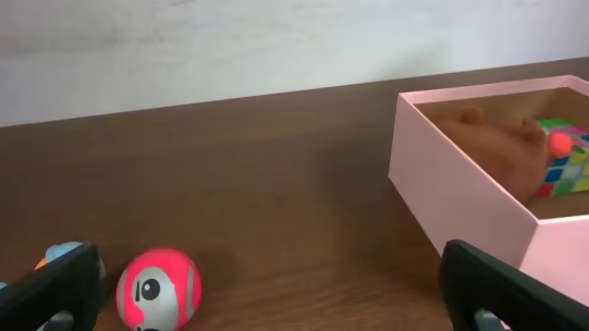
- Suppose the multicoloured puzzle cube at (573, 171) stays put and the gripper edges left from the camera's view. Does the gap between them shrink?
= no
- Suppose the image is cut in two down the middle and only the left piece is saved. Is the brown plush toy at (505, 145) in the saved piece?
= no
